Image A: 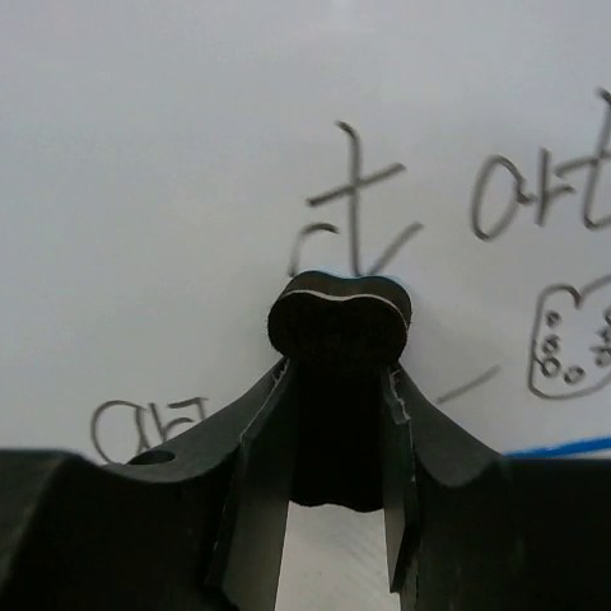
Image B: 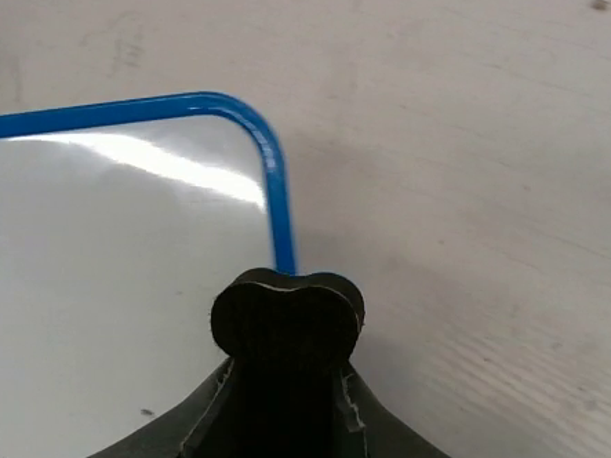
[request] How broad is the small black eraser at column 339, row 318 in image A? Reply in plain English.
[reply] The real-world width of the small black eraser at column 339, row 318 in image A is close to 3.8 cm.
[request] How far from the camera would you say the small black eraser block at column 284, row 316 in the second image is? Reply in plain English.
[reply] The z-distance from the camera to the small black eraser block at column 284, row 316 in the second image is 14.1 cm.
